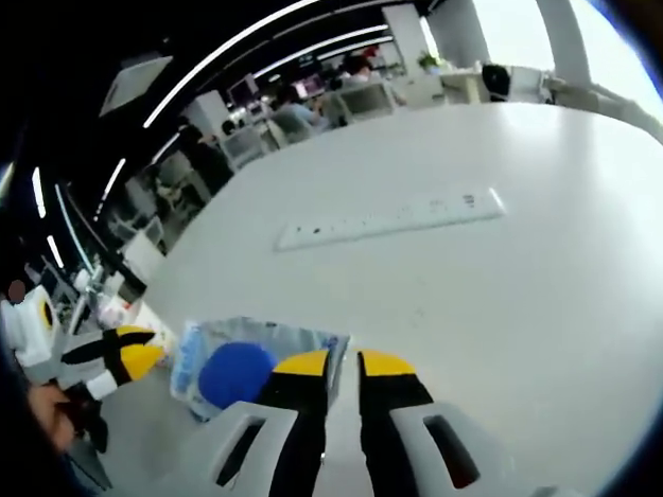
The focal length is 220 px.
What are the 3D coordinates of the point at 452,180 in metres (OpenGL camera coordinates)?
(0.167, 0.096, -0.270)

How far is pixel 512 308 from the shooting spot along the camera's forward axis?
12.8 centimetres

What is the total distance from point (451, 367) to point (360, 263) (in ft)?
0.45

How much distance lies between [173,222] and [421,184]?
438.7 centimetres

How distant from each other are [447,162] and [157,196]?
4.42m

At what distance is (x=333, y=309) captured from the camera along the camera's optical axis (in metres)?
0.20

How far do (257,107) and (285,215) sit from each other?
10.338 ft

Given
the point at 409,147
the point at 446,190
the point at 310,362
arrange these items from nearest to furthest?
the point at 310,362 < the point at 446,190 < the point at 409,147

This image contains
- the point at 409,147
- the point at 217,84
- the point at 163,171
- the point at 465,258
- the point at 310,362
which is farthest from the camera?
the point at 217,84

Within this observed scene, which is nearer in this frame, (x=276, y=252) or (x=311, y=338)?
(x=311, y=338)

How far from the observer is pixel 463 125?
406 millimetres

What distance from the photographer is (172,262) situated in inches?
18.54

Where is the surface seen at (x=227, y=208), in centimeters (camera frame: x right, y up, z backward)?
(-27.8, 10.8, -54.7)

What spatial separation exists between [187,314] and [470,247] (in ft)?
1.27

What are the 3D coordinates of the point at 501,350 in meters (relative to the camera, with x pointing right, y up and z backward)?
(0.120, -0.072, -0.113)

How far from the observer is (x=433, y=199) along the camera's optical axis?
25.6cm

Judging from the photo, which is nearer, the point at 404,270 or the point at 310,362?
the point at 310,362

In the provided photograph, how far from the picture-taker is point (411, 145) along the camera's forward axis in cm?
39.9

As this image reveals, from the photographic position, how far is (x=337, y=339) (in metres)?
0.16

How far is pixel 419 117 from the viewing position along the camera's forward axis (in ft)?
1.77

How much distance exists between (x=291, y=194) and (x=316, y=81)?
295.5cm

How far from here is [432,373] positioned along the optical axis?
127 millimetres

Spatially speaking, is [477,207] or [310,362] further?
[477,207]
